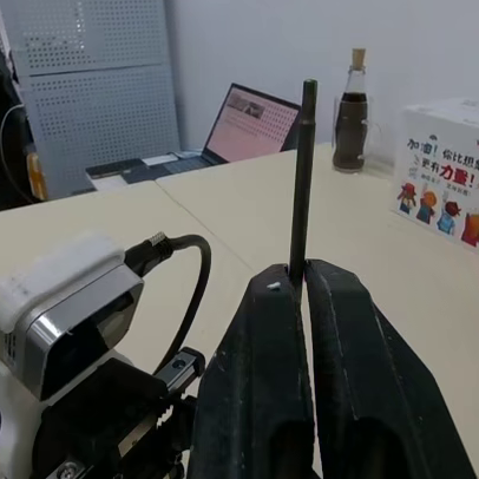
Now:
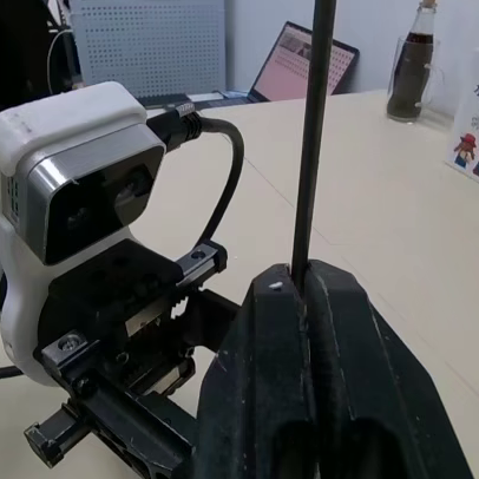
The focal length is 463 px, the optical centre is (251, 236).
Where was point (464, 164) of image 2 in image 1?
[408, 211]
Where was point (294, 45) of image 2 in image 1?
[241, 104]
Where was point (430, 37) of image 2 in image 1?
[363, 95]
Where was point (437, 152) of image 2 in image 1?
[383, 200]
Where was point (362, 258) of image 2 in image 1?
hidden
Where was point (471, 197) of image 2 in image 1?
[417, 243]
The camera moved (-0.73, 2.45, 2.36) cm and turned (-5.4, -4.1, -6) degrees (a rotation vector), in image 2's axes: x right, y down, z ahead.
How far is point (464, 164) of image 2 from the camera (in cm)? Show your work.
Same point in image 1: (408, 211)
Lens distortion: small
Without the rotation = (408, 211) rotated by (5.4, 4.1, 6) degrees = (452, 185)
Parallax in y = 185 - 164 = 21 px
Pixels from centre = 185 - 236 = -51 px
Depth = (focal length · move down - pixels from centre · move ahead) / parallax = (463 · 2.45 - (-51) · 2.36) / 21 = (1134.35 - (-120.36)) / 21 = 1254.71 / 21 = 59.7 cm
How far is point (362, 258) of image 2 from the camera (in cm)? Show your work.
Same point in image 1: hidden, so can't triangulate
Estimated depth ≈ 43.5 cm
